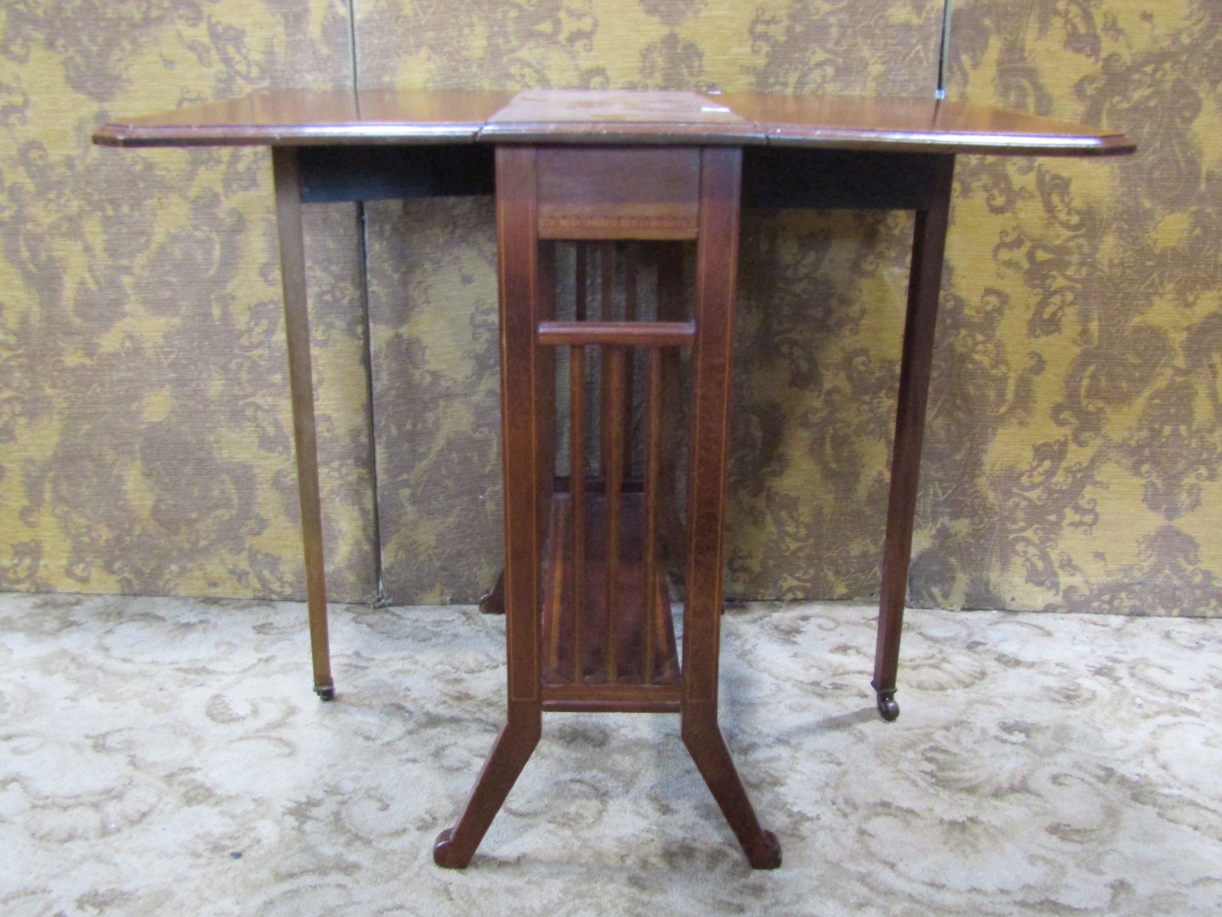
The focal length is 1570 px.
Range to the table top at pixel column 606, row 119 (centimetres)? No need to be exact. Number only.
130
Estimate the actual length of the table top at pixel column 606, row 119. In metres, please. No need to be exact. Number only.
0.86
